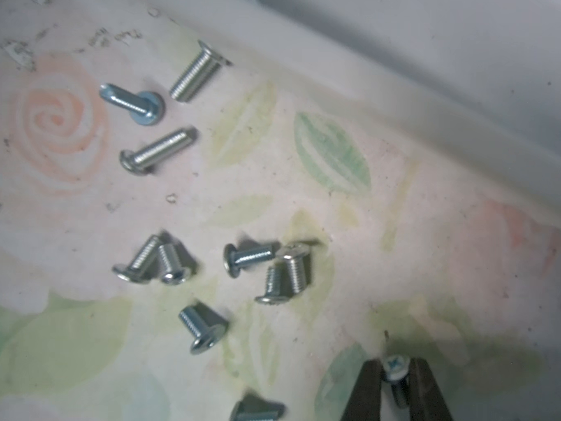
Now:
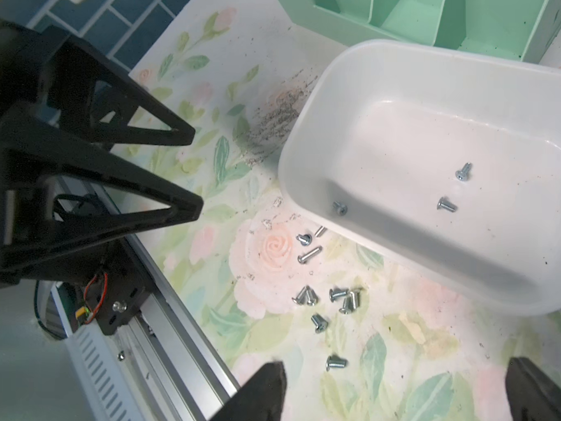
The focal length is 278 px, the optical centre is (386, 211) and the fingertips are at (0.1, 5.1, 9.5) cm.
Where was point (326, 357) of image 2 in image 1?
[230, 401]
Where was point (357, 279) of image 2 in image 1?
[300, 219]
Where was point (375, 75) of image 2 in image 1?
out of view
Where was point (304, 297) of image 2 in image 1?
[155, 266]
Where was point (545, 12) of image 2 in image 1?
out of view
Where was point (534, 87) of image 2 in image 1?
out of view
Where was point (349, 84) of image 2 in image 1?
out of view
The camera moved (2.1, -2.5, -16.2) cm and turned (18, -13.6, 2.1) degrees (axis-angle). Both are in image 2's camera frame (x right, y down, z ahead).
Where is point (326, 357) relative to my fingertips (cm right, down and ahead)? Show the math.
In image 1: (230, 401)
Lens distortion: small
Corrected for the turn = (230, 401) rotated by (-18, 13.6, -2.1) degrees = (283, 540)
Parallax in y = 540 - 357 = 183 px
Pixels from centre = 540 - 211 = 329 px
Depth = (focal length * move down - pixels from centre * move ahead) / parallax = (278 * (-2.5) - 329 * (-16.2)) / 183 = (-695 - (-5329.8)) / 183 = 4634.8 / 183 = 25.3 cm
Right of the camera ≈ -5.5 cm
Down from the camera ≈ 12.5 cm
From the fingertips = (right, down, depth) - fingertips = (-5.5, 12.5, 25.3) - (0.1, 5.1, 9.5) = (-5.6, 7.4, 15.8) cm
Between the fingers? no
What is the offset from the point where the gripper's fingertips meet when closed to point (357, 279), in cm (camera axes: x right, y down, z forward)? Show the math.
In image 1: (300, 219)
Lens distortion: small, but non-square pixels can throw off triangulation
Depth by eye ≈ 26.5 cm
Right of the camera ≈ -2.8 cm
Down from the camera ≈ 6.1 cm
From the fingertips = (right, down, depth) - fingertips = (-2.8, 6.1, 26.5) - (0.1, 5.1, 9.5) = (-2.9, 1.0, 17.0) cm
Between the fingers? no
